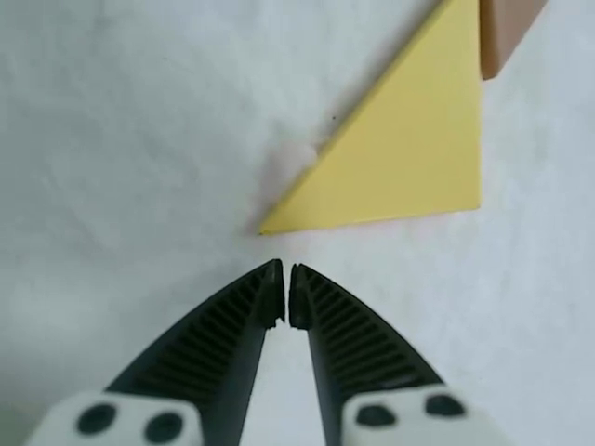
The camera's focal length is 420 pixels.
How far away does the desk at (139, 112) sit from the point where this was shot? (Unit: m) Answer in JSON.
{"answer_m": 0.126}
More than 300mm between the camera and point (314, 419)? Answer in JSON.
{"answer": false}
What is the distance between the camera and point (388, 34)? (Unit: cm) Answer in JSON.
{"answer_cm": 13.4}
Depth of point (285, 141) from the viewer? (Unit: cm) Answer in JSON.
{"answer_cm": 13.4}
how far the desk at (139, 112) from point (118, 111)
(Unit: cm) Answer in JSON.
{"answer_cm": 0.6}
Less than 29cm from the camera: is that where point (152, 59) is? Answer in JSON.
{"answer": true}
